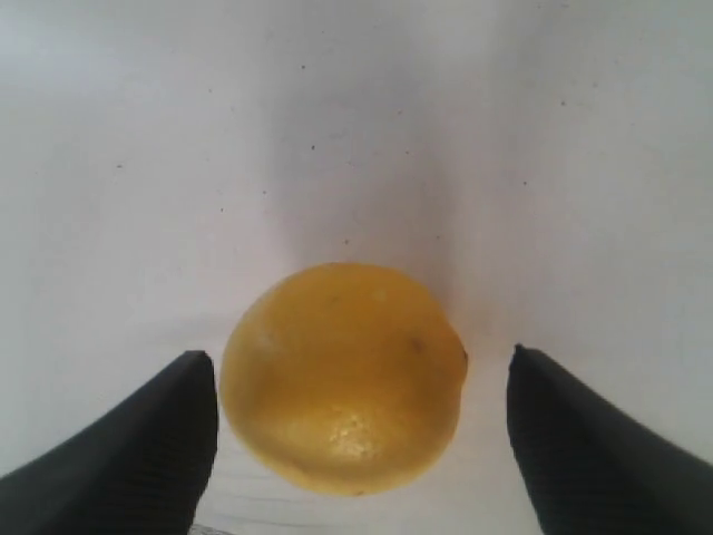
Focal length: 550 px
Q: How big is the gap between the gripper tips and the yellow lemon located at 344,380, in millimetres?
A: About 7 millimetres.
